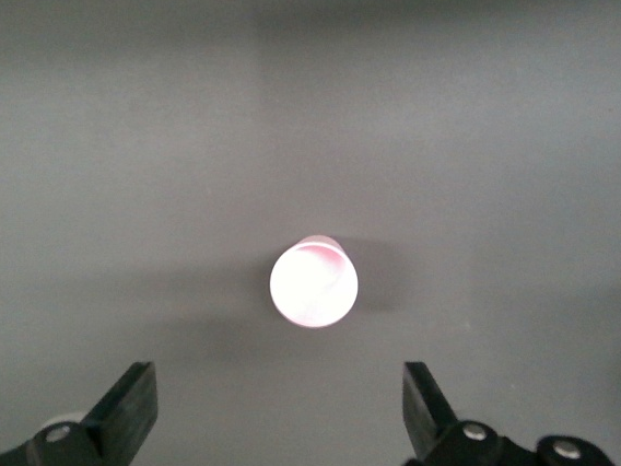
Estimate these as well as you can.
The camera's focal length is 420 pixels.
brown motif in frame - False
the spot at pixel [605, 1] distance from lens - 39.2 cm
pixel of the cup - [314, 284]
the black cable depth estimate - Not visible
